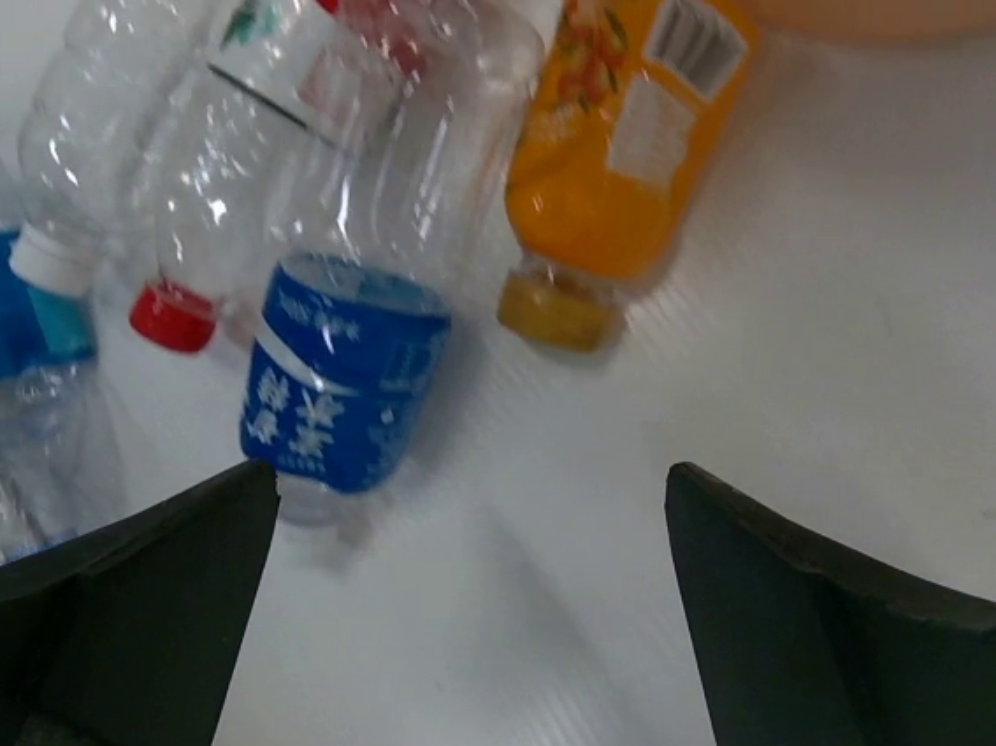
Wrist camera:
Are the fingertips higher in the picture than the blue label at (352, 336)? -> no
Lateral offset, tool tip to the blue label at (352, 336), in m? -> 0.040 left
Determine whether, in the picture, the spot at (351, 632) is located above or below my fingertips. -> below
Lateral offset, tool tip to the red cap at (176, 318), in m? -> 0.118 left
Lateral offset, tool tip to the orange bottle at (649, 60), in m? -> 0.049 right
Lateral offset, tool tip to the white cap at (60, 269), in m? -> 0.177 left
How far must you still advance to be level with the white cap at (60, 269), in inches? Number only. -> 5.5
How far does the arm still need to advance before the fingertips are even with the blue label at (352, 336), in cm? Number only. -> 7.1
